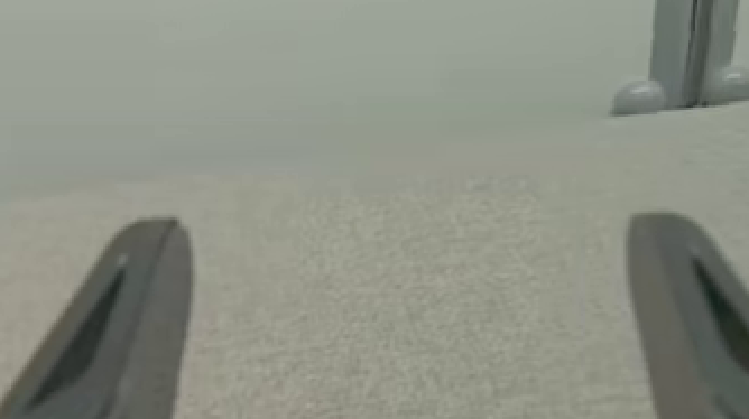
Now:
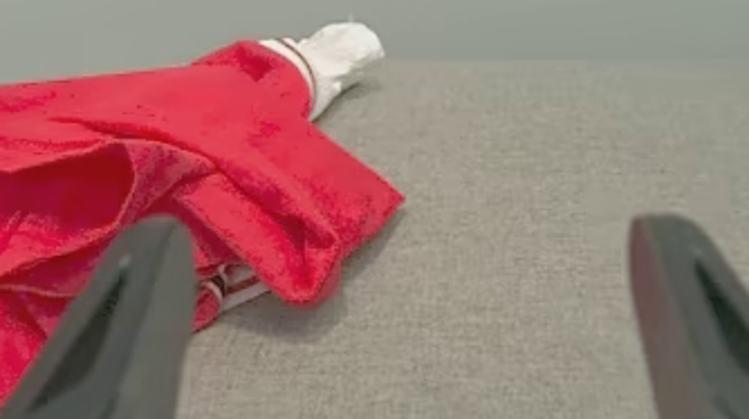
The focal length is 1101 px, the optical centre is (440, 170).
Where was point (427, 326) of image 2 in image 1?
out of view
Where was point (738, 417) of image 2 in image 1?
on the gripper
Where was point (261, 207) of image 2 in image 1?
out of view
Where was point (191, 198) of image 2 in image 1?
out of view
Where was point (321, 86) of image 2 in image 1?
out of view
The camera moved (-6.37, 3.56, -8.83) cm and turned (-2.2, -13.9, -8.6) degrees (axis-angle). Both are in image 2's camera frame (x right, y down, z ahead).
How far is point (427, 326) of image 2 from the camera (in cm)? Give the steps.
In image 1: out of view, so can't triangulate
Estimated depth ≈ 35.3 cm
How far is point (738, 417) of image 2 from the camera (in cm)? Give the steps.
In image 1: it moves with the camera, so can't triangulate
Estimated depth ≈ 8.0 cm
